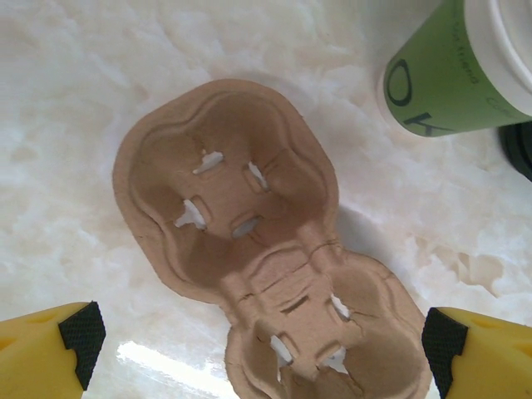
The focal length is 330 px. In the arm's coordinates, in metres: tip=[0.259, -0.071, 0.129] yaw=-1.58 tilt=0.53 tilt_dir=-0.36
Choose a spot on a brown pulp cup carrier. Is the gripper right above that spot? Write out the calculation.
Brown pulp cup carrier: pixel (226, 157)
Where the gripper would land: (231, 272)
Offset right in the picture: about -0.001 m
Offset up in the picture: about 0.068 m
Picture right, in the arm's axes = (cos(yaw), sin(yaw)) = (cos(-1.58), sin(-1.58)) = (-0.009, -1.000)
Picture up, in the arm's axes = (-sin(yaw), cos(yaw)) = (1.000, -0.009)
Move = offset right * picture right + offset up * picture up = -0.001 * (-0.009, -1.000) + 0.068 * (1.000, -0.009) = (0.068, 0.000) m
Goal = tip + move = (0.259, -0.071) + (0.068, 0.000) = (0.327, -0.071) m
Length of the move = sqrt(0.068^2 + 0.000^2) = 0.068 m
Lined up (within 0.02 m)? 0.068 >= 0.02, so no
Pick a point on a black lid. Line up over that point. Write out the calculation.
Black lid: pixel (516, 136)
Where the gripper would land: (231, 272)
Offset right in the picture: about 0.200 m
Offset up in the picture: about 0.086 m
Picture right, in the arm's axes = (cos(yaw), sin(yaw)) = (cos(-1.58), sin(-1.58)) = (-0.009, -1.000)
Picture up, in the arm's axes = (-sin(yaw), cos(yaw)) = (1.000, -0.009)
Move = offset right * picture right + offset up * picture up = 0.200 * (-0.009, -1.000) + 0.086 * (1.000, -0.009) = (0.084, -0.201) m
Goal = tip + move = (0.259, -0.071) + (0.084, -0.201) = (0.343, -0.272) m
Length of the move = sqrt(0.084^2 + (-0.201)^2) = 0.218 m
Lined up to begin with (within 0.02 m)? 0.218 >= 0.02, so no
